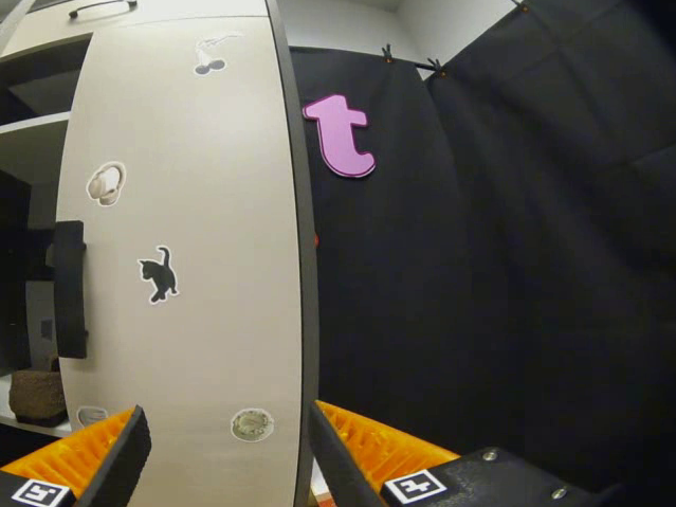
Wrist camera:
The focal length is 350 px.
Question: Figure out whether the surface at (x=428, y=340) or the surface at (x=267, y=92) is nearer the camera.
Answer: The nearer one is the surface at (x=267, y=92).

Question: Figure out whether the surface at (x=407, y=125) or the surface at (x=293, y=488) is nearer the camera.
Answer: The nearer one is the surface at (x=293, y=488).

Question: dist the surface at (x=267, y=92) to the surface at (x=293, y=488)?
Answer: 49.6 centimeters

Question: Is distance camera to the surface at (x=234, y=392) smaller than 10 centimeters?
Answer: no

Question: Tell me the distance from the viewpoint to the surface at (x=284, y=169).
Answer: 31.5 centimeters or so.

